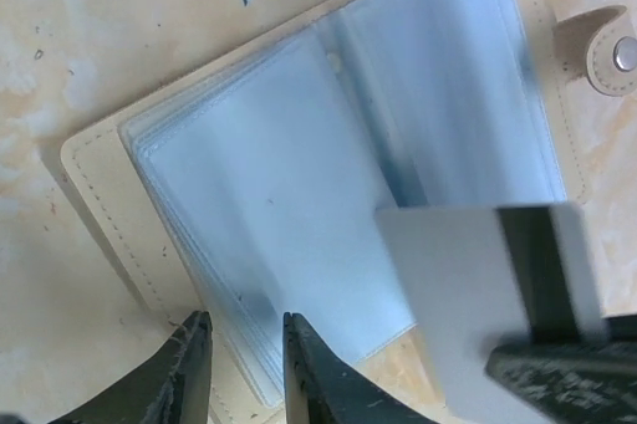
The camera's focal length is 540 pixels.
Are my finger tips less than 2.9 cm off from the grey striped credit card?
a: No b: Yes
a
